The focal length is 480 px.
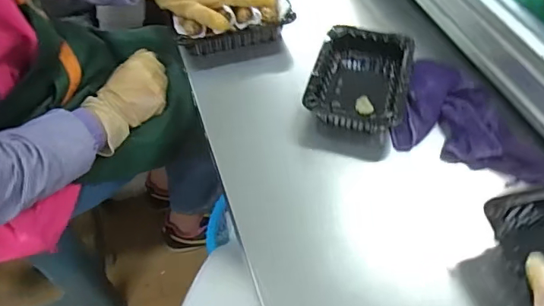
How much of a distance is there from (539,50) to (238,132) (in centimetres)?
36.6

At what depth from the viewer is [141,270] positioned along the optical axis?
1026mm

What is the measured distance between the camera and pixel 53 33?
0.67m

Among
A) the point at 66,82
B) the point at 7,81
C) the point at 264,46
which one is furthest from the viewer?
the point at 264,46

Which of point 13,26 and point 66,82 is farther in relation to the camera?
point 66,82

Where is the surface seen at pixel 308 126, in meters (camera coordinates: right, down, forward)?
(0.048, -0.034, 0.630)

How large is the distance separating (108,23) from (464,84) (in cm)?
77.1

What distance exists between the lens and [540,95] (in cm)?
56.5

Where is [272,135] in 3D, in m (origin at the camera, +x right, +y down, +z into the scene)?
(0.001, -0.024, 0.638)

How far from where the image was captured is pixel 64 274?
85.9 cm

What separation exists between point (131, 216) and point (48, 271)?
0.25 metres

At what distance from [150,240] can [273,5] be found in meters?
0.59

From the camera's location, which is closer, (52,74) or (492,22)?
(492,22)

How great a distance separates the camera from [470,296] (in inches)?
19.04

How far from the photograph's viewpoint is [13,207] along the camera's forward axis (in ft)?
1.70

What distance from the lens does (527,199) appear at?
495 millimetres

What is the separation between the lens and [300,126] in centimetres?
63.4

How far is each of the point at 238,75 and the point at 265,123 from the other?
10.0cm

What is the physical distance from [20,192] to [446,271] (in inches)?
17.88

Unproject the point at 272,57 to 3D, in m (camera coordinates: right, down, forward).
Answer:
(0.001, -0.145, 0.736)

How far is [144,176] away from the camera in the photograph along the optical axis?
1079 mm

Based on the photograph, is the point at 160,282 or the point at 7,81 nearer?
the point at 7,81

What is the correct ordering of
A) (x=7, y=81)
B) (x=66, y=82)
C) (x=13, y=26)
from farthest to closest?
(x=66, y=82), (x=7, y=81), (x=13, y=26)
